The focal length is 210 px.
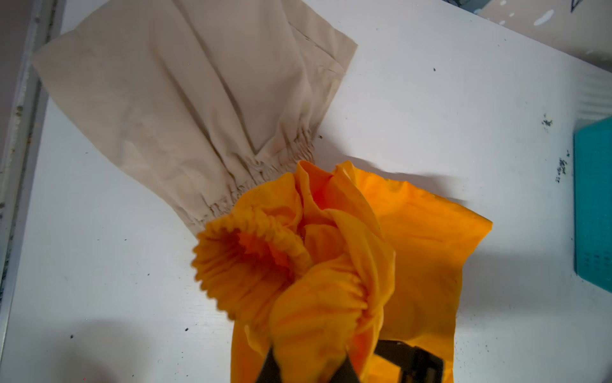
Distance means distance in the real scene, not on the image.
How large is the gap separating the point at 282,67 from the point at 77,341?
0.379 m

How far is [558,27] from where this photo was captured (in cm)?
40.2

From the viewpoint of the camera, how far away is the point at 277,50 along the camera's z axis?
239 millimetres

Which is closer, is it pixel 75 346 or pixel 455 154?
pixel 75 346

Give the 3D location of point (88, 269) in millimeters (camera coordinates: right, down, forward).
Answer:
(-254, 91, 252)

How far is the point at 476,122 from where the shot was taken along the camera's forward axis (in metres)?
0.380

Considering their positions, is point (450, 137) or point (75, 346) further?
point (450, 137)

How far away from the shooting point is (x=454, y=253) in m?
0.357

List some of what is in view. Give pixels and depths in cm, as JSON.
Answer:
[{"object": "beige shorts", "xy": [185, 99], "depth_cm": 21.8}]

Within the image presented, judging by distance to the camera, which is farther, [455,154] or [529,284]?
[529,284]

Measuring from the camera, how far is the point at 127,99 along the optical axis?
0.215m

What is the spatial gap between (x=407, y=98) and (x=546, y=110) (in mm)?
312

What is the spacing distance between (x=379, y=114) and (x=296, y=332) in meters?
0.328

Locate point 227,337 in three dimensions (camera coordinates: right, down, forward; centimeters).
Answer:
(-10.3, 18.7, 28.6)

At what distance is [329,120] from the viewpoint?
32.0 centimetres

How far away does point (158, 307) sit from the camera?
0.881 ft

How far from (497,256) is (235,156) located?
0.476 m

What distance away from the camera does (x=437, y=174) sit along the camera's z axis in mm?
361
